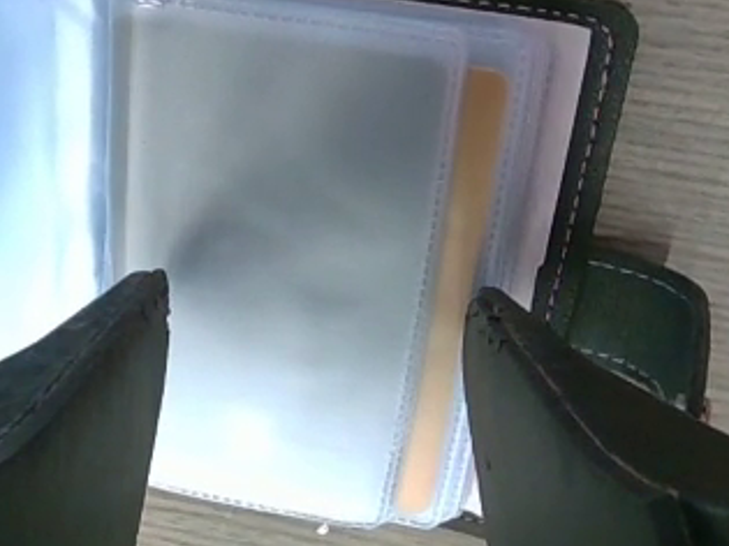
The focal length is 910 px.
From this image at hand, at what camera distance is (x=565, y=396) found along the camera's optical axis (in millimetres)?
98

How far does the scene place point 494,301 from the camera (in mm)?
136

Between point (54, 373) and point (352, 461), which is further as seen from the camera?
point (352, 461)

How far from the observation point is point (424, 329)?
0.509ft

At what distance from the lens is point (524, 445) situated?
0.347ft

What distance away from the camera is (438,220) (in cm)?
14.6

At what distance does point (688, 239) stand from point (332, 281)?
59mm

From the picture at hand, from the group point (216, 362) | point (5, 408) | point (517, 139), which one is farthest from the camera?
point (216, 362)

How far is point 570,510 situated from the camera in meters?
0.088

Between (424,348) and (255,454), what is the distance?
40mm

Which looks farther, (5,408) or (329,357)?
(329,357)

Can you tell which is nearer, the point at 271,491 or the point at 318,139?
the point at 318,139

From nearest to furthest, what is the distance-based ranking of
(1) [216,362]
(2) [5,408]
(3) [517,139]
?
(2) [5,408] < (3) [517,139] < (1) [216,362]

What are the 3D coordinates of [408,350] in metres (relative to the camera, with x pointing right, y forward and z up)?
(0.007, 0.157, -0.013)

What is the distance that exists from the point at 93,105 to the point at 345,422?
71 mm

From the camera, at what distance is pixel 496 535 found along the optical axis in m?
0.122

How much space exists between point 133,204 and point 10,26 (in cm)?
3.6

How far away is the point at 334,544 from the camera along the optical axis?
192 mm

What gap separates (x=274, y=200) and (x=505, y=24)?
0.046 meters

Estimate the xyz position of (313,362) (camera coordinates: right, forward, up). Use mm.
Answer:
(-9, 161, -15)

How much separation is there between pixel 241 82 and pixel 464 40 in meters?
0.035

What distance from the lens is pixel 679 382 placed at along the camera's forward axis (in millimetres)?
143

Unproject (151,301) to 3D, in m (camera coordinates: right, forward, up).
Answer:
(-0.032, 0.137, -0.004)
